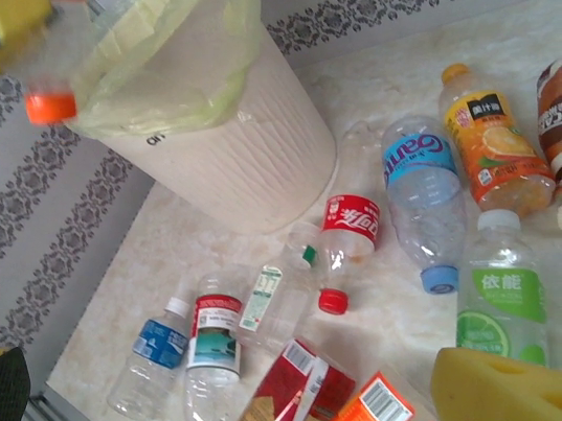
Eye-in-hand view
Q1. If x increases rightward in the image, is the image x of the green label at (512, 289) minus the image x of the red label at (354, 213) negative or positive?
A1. positive

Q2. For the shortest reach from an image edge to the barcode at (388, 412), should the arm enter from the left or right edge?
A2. right

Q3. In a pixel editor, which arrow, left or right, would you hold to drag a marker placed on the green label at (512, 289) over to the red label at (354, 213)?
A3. left

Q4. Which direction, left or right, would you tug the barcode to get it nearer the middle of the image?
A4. left

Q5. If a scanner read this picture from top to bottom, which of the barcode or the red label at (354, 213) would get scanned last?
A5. the barcode

